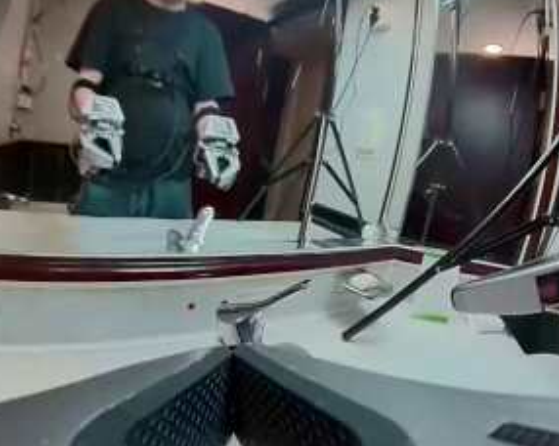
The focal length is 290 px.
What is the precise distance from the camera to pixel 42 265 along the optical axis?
0.881 ft

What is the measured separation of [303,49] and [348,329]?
1.757 m

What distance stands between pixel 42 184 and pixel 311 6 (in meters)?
2.203

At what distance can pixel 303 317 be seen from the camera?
0.547m

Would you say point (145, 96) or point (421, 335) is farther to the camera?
point (145, 96)

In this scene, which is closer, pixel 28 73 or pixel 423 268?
pixel 423 268

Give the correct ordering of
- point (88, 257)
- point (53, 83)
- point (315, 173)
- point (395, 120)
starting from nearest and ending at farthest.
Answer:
point (88, 257)
point (315, 173)
point (395, 120)
point (53, 83)

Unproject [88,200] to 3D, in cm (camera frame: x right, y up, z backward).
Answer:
(-56.7, 6.1, -76.4)

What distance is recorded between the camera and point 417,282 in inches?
18.31

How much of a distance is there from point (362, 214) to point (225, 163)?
0.583m

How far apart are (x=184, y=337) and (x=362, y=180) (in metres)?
0.878

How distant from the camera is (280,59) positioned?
5.922ft

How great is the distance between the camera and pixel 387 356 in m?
0.479

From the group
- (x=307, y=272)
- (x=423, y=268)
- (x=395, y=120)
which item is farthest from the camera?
(x=395, y=120)

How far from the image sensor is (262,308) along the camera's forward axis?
335 millimetres

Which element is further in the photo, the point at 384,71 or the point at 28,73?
the point at 28,73

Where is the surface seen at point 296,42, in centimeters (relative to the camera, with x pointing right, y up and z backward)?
(13.7, 116.7, -171.6)

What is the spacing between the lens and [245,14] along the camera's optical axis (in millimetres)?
1733

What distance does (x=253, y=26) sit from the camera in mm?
1809

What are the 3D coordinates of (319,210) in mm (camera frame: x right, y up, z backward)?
(168, 52, -1238)

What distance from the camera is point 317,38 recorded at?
1.617 metres

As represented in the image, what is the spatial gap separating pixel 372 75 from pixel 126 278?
1116 mm

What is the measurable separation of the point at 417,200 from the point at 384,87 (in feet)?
1.446
